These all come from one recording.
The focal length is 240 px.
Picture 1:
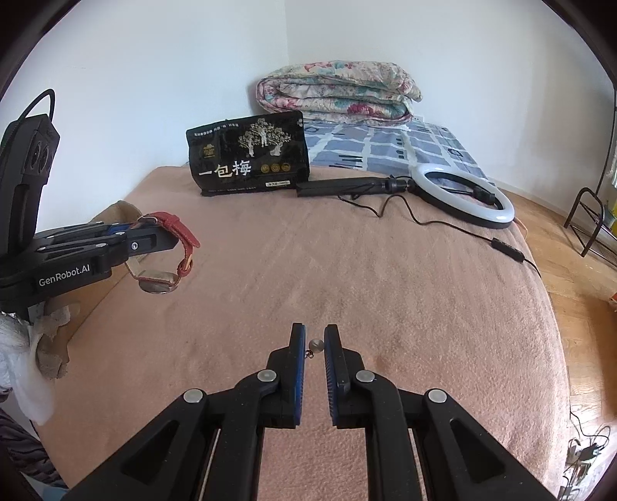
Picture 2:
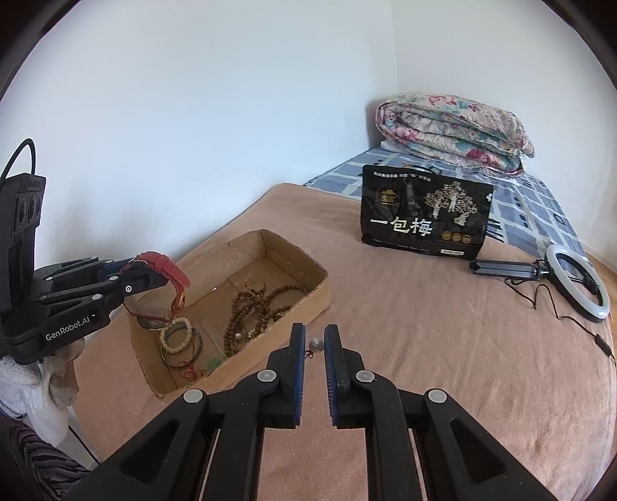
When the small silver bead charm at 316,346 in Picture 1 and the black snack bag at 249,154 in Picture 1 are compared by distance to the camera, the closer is the small silver bead charm.
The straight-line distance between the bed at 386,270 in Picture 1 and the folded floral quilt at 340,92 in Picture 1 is 37.2 inches.
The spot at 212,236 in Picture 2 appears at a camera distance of 19.4 inches.
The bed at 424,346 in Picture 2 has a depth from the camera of 10.6 inches.
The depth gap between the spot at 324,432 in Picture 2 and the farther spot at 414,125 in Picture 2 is 24.4 inches.
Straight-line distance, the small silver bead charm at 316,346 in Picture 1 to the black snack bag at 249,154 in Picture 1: 15.6 inches.
